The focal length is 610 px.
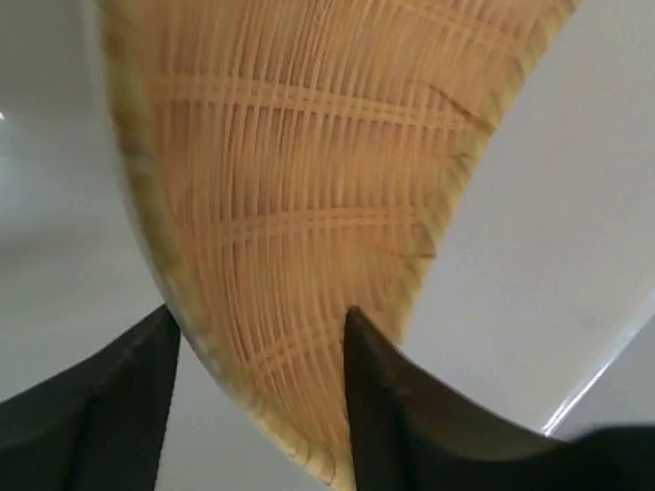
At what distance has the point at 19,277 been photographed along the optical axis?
0.18 meters

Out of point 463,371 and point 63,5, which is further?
point 463,371

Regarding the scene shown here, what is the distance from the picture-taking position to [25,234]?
0.573 feet

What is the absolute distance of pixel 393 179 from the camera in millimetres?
193

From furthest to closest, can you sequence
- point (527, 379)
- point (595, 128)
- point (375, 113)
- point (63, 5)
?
point (527, 379) > point (595, 128) > point (375, 113) > point (63, 5)

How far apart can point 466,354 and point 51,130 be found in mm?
209

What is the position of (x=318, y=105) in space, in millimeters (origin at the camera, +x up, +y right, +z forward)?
(37, -3, 162)

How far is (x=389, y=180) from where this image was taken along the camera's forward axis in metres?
0.19

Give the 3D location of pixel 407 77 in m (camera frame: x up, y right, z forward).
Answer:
(0.050, 0.024, 0.184)

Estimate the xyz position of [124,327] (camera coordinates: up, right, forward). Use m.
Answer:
(-0.031, -0.078, 0.228)

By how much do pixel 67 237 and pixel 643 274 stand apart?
21.9 cm

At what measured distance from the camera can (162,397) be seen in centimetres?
12.6

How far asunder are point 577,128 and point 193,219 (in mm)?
182

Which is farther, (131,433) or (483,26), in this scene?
(483,26)

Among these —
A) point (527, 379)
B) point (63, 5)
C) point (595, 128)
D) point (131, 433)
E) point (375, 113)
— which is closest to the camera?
point (131, 433)

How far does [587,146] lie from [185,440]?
247 millimetres

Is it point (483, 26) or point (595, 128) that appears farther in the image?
point (595, 128)

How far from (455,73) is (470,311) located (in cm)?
12.7

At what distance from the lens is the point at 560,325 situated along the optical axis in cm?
26.8

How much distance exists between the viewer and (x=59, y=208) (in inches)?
7.01

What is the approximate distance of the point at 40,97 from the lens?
0.504 ft

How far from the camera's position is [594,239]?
10.11 inches

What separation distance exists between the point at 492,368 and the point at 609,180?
3.82 inches
